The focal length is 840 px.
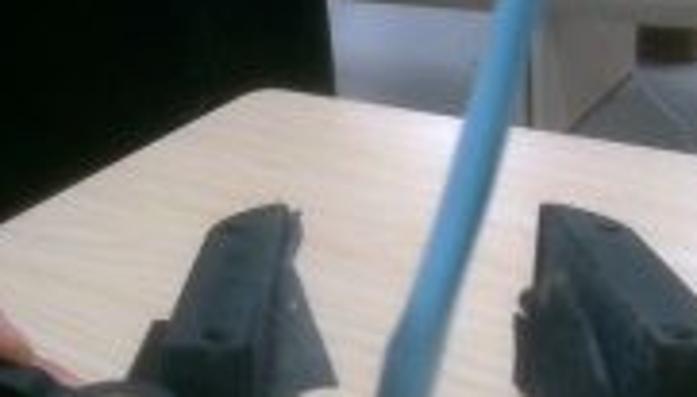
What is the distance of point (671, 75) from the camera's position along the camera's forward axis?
87.45 inches

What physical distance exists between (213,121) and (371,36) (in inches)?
88.50

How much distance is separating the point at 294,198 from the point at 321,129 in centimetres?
10.4

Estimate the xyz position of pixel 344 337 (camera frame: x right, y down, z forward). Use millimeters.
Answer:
(-2, 65, 392)

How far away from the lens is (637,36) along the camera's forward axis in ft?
7.371

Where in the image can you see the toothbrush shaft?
[460, 198]

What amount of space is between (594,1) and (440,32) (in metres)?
1.117

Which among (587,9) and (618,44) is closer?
(587,9)

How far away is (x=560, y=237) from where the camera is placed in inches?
3.80

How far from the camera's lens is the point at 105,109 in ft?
4.785

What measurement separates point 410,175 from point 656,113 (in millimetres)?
1675

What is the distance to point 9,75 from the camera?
50.77 inches

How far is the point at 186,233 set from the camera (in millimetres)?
496

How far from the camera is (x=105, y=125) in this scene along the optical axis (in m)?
1.465

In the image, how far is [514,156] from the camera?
1.751ft

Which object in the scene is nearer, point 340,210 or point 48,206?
point 340,210

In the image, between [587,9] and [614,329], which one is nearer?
[614,329]

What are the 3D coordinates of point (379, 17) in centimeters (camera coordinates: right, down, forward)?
(11.0, -64.7, 301.5)
